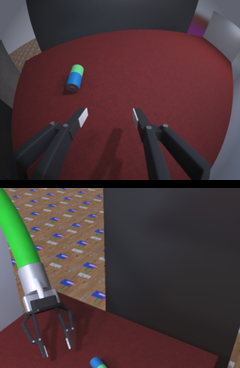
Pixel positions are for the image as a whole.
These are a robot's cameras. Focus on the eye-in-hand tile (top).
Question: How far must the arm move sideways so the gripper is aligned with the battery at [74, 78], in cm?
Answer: Close to 6.5 cm left.

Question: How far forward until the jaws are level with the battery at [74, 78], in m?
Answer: 0.051 m from the fingertips.

